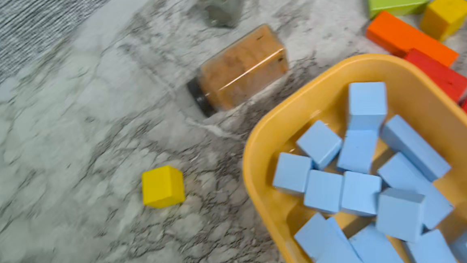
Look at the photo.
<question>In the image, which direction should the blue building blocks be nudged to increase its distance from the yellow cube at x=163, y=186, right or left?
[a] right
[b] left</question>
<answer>a</answer>
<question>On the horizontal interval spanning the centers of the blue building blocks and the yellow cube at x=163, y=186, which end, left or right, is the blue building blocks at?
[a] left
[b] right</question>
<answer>b</answer>
